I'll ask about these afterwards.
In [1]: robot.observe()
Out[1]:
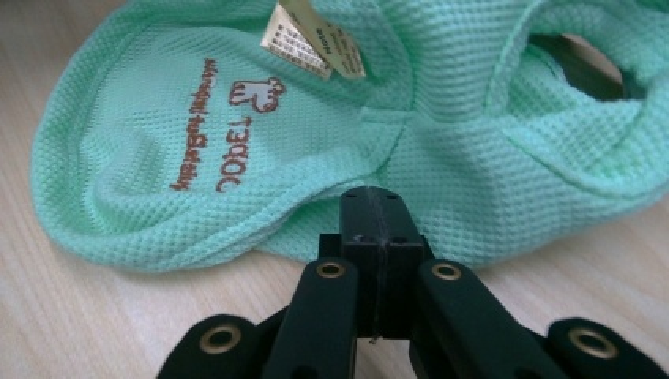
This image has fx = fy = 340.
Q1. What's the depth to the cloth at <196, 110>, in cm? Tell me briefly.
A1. Around 14.5 centimetres.

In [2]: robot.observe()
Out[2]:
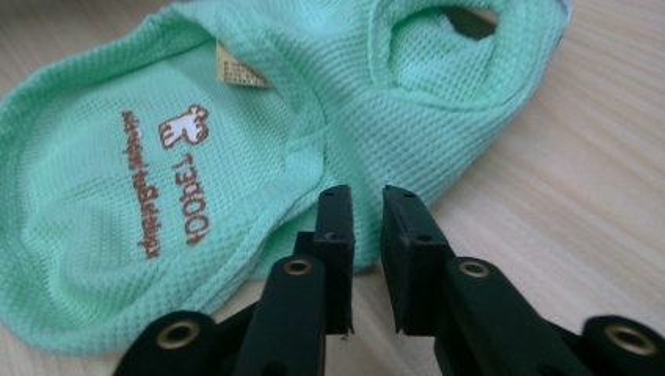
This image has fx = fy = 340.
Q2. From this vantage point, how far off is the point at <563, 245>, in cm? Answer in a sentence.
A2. It's roughly 11.7 centimetres from the lens.

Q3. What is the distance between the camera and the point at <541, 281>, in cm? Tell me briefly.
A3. Close to 11.2 centimetres.

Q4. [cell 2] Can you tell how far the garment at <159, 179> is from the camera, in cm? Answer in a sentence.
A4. That's 12.8 centimetres.

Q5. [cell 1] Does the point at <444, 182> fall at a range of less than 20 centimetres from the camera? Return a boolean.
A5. true

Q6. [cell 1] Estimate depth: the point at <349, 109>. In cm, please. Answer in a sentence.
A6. The depth is 13.7 centimetres.

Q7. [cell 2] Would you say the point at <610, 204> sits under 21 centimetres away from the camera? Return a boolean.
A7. true

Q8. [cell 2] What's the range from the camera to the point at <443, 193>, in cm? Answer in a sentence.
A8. It's about 12.6 centimetres away.

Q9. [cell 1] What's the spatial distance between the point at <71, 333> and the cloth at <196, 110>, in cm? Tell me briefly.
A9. Just about 9.0 centimetres.

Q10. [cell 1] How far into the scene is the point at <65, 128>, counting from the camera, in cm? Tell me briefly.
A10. Roughly 13.8 centimetres from the viewpoint.

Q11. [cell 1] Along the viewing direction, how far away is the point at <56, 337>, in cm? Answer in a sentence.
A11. Its depth is about 10.6 centimetres.

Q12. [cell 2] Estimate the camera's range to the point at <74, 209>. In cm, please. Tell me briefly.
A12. 12.4 centimetres or so.

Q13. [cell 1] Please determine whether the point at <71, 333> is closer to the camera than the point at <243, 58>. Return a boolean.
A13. true

